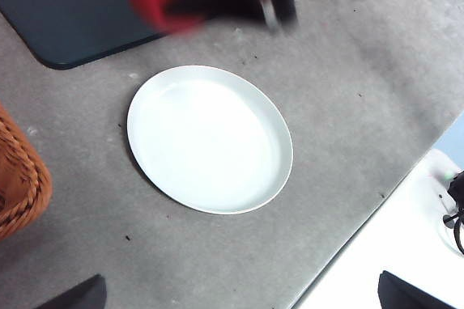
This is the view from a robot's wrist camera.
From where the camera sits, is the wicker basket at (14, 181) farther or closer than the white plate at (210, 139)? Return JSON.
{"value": "closer"}
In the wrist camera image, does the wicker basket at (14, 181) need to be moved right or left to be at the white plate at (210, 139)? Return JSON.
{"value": "right"}
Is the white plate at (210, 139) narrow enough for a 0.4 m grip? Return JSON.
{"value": true}
